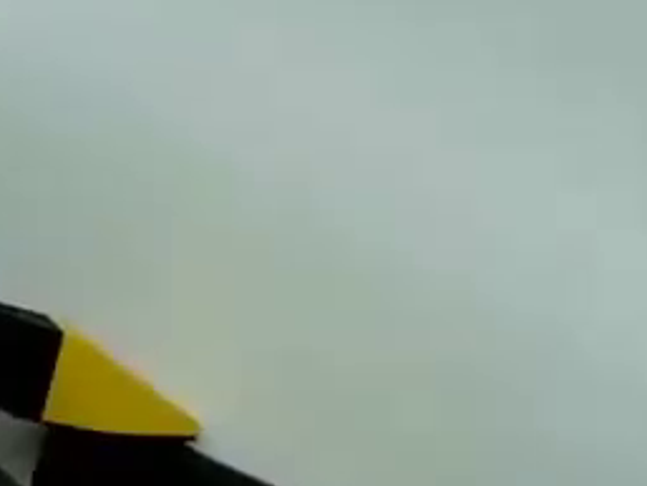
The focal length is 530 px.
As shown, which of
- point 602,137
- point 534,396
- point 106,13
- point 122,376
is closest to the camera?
point 122,376

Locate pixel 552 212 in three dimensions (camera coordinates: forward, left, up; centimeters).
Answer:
(15.3, -7.1, 1.0)

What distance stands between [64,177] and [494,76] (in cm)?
15.1

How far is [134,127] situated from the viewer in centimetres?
17.0

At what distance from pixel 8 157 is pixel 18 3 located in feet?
0.28

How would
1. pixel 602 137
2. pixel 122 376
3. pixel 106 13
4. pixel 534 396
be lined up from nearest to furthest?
pixel 122 376
pixel 534 396
pixel 602 137
pixel 106 13

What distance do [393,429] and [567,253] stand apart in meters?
0.07

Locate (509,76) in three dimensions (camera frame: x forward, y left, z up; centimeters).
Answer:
(16.6, -6.5, 5.5)

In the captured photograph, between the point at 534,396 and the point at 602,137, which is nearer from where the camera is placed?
the point at 534,396

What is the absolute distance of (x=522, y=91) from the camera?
0.540 feet

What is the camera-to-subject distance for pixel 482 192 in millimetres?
156

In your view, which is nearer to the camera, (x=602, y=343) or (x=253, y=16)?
(x=602, y=343)

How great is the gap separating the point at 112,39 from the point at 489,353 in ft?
0.56

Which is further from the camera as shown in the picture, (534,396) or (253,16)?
(253,16)

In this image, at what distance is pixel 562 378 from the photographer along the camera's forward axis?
0.14 meters

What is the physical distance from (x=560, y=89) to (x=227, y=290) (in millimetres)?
129

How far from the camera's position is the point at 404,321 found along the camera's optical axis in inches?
5.78

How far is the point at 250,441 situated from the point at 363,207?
74 millimetres

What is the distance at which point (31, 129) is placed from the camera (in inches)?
6.86

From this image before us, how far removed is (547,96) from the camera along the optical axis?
0.16 metres

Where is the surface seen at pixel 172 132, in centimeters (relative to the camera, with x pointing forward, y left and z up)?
(16.9, 4.9, 3.7)

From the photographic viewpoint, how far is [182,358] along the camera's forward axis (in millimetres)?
147

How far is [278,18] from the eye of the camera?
179mm
